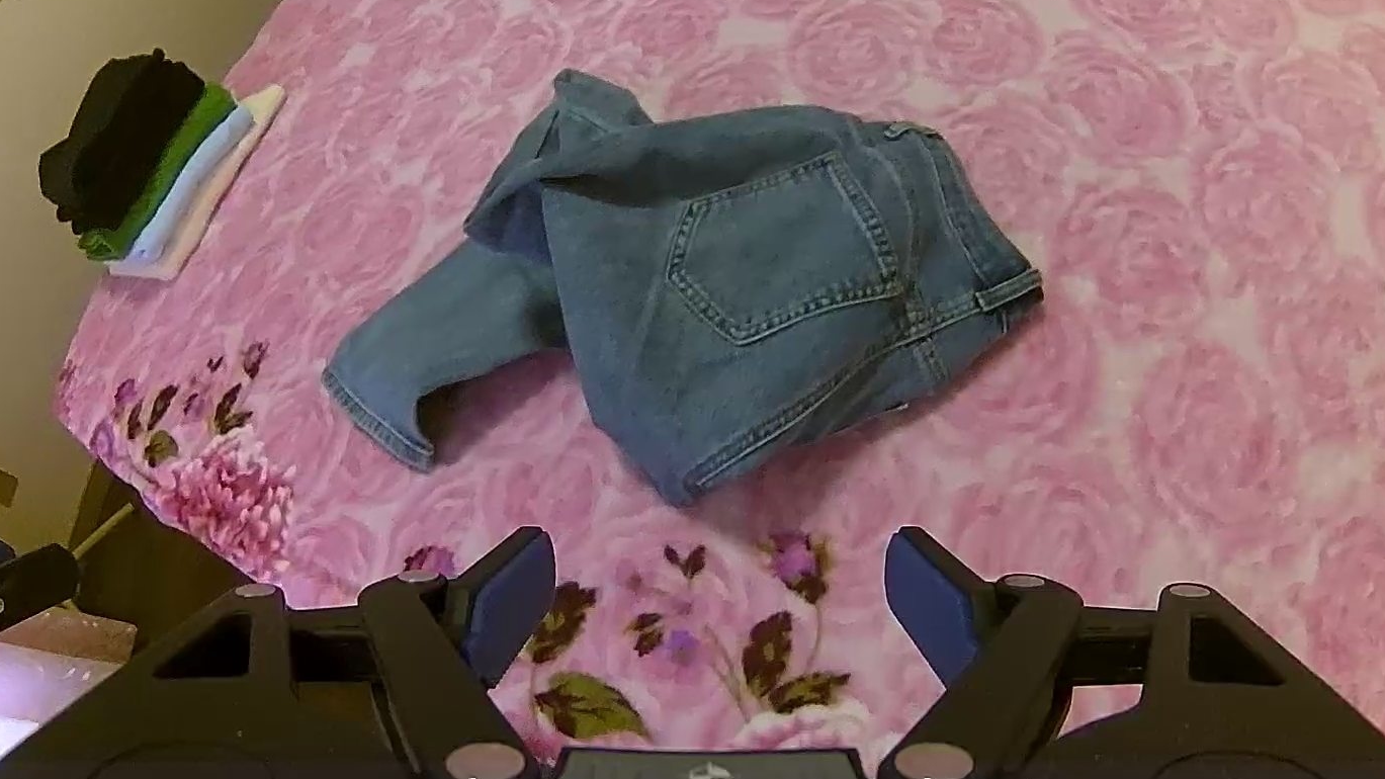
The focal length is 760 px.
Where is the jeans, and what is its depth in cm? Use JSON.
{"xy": [749, 281], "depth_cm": 42.8}
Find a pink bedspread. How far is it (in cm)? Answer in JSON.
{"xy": [1243, 121], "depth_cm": 46.0}
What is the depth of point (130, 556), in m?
1.369
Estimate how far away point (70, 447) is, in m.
1.422
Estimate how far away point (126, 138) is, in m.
0.705
